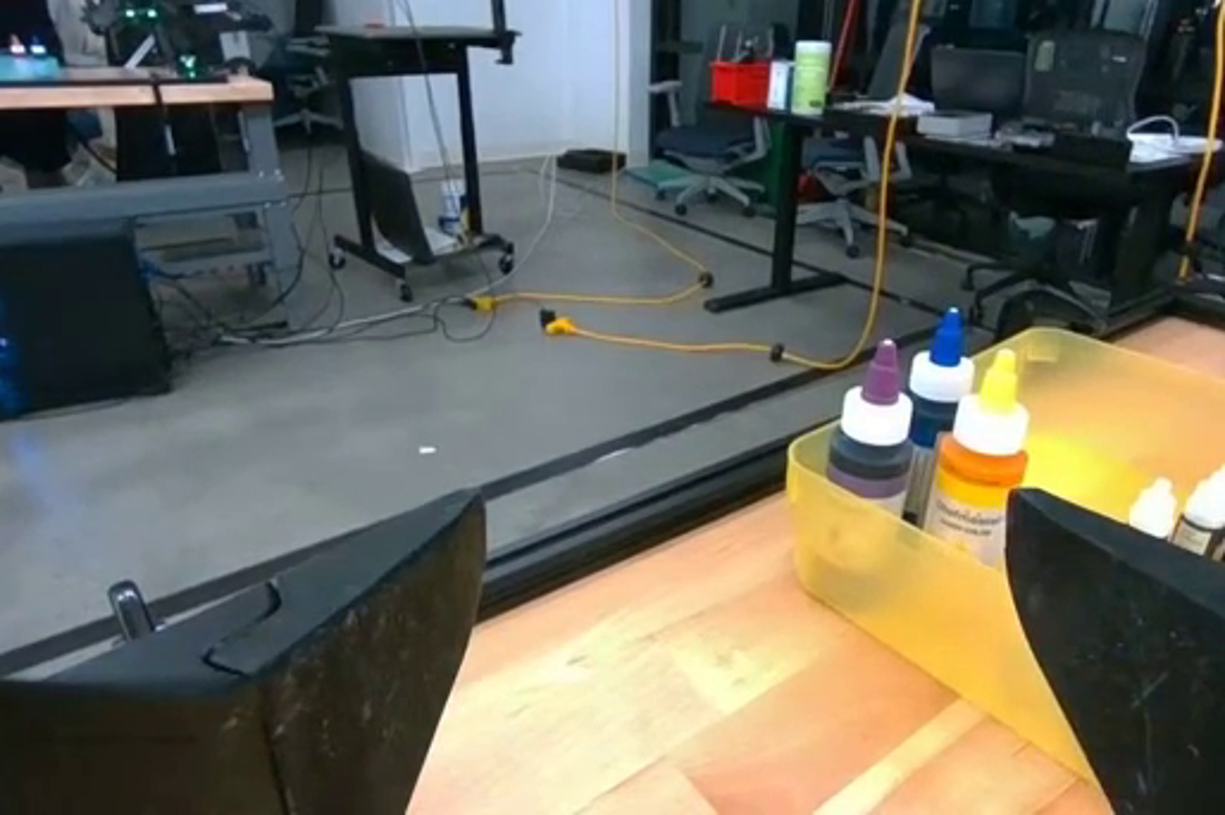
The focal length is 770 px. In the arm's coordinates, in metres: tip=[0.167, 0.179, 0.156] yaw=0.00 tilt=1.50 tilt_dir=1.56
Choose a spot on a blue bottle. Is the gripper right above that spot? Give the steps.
Blue bottle: at (940, 370)
Going straight down, the gripper lands: below the image
Error right in the image: about 0.110 m
Error up in the image: about 0.226 m
Image right, in the arm's axes = (cos(yaw), sin(yaw)) = (cos(0.00), sin(0.00)) = (1.000, 0.000)
Image up, in the arm's axes = (-sin(yaw), cos(yaw)) = (0.000, 1.000)
Move = error right * image right + error up * image up = 0.110 * (1.000, 0.000) + 0.226 * (0.000, 1.000) = (0.110, 0.226) m
Target = tip + move = (0.167, 0.179) + (0.110, 0.226) = (0.277, 0.405) m
Length of the move = sqrt(0.110^2 + 0.226^2) = 0.251 m
Lined up (within 0.02 m)? 0.251 >= 0.02, so no
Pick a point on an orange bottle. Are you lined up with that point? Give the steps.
Orange bottle: at (983, 456)
Going straight down, the gripper lands: below the image
Error right in the image: about 0.114 m
Error up in the image: about 0.174 m
Image right, in the arm's axes = (cos(yaw), sin(yaw)) = (cos(0.00), sin(0.00)) = (1.000, 0.000)
Image up, in the arm's axes = (-sin(yaw), cos(yaw)) = (0.000, 1.000)
Move = error right * image right + error up * image up = 0.114 * (1.000, 0.000) + 0.174 * (0.000, 1.000) = (0.114, 0.174) m
Target = tip + move = (0.167, 0.179) + (0.114, 0.174) = (0.281, 0.353) m
Length of the move = sqrt(0.114^2 + 0.174^2) = 0.208 m
Lined up (within 0.02 m)? 0.208 >= 0.02, so no
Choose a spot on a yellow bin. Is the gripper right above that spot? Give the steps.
Yellow bin: at (1140, 420)
Going straight down, the gripper lands: below the image
Error right in the image: about 0.270 m
Error up in the image: about 0.314 m
Image right, in the arm's axes = (cos(yaw), sin(yaw)) = (cos(0.00), sin(0.00)) = (1.000, 0.000)
Image up, in the arm's axes = (-sin(yaw), cos(yaw)) = (0.000, 1.000)
Move = error right * image right + error up * image up = 0.270 * (1.000, 0.000) + 0.314 * (0.000, 1.000) = (0.270, 0.314) m
Target = tip + move = (0.167, 0.179) + (0.270, 0.314) = (0.437, 0.493) m
Length of the move = sqrt(0.270^2 + 0.314^2) = 0.414 m
Lined up (within 0.02 m)? 0.414 >= 0.02, so no
